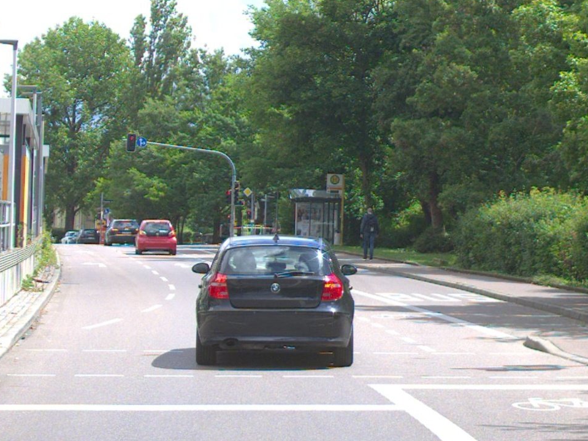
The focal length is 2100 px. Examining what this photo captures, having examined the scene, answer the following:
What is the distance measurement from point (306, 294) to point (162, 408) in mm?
4356

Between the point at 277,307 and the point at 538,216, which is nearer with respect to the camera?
the point at 277,307

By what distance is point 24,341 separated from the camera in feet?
83.6

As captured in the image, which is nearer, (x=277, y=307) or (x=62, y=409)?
(x=62, y=409)

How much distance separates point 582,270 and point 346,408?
114 feet

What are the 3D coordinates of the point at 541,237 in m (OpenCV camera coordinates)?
(6.36, 0.44, 54.04)

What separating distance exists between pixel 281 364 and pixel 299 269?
1670mm

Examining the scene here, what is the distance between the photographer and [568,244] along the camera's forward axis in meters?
51.9

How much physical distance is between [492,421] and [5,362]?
750 cm

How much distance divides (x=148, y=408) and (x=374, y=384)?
355 cm

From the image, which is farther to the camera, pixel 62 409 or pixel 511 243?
pixel 511 243

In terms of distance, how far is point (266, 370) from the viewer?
22283mm

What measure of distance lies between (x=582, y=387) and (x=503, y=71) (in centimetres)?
4762

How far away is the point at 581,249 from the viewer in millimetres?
50154

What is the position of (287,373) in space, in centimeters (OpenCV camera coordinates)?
(-7, 157, 2163)

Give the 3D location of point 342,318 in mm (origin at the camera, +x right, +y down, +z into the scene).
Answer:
(497, 992, 21507)

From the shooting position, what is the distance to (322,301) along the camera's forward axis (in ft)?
70.6

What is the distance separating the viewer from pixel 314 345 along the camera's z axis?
21.5 meters

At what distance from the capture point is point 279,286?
21.7 m

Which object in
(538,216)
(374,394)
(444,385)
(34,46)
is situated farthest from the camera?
(538,216)

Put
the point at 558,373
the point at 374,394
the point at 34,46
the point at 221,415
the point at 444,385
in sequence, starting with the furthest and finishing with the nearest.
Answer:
the point at 34,46 → the point at 558,373 → the point at 444,385 → the point at 374,394 → the point at 221,415

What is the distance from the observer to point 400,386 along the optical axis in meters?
19.9

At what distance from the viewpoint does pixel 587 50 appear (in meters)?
39.3
